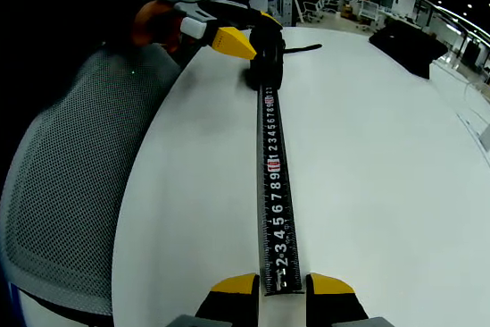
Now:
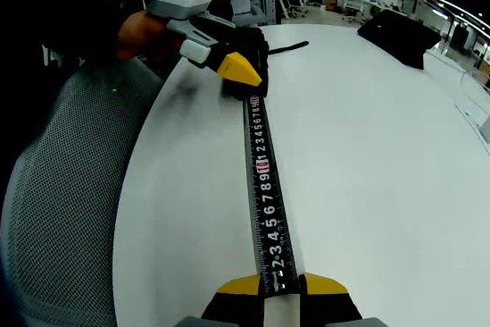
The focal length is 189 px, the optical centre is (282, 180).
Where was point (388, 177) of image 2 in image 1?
[389, 174]
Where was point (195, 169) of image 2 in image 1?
[208, 153]
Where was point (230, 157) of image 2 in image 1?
[243, 144]
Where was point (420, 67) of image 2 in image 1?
[426, 77]
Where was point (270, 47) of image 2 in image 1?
[286, 47]
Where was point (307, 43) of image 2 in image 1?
[320, 46]
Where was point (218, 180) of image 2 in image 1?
[229, 163]
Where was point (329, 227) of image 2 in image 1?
[331, 214]
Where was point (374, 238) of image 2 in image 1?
[372, 228]
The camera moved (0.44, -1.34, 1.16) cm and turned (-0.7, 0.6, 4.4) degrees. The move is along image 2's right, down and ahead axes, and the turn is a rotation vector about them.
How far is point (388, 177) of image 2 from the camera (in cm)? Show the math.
Match in image 1: (389, 174)
Lens distortion: too large to triangulate
Estimated depth ~ 16.0 cm
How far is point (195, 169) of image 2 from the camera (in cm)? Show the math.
Match in image 1: (208, 153)
Lens distortion: too large to triangulate
Estimated depth ~ 17.0 cm
